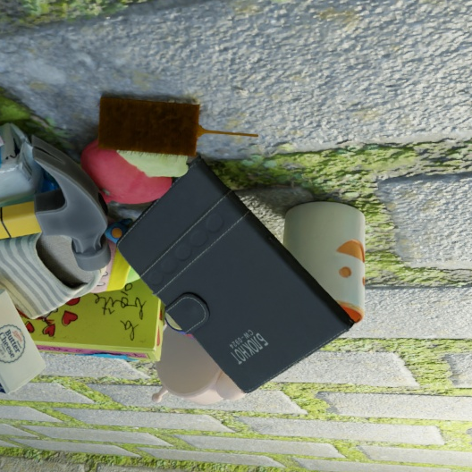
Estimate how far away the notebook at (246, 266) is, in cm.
79.7
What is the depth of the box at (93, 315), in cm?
103.0
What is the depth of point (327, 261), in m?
0.77
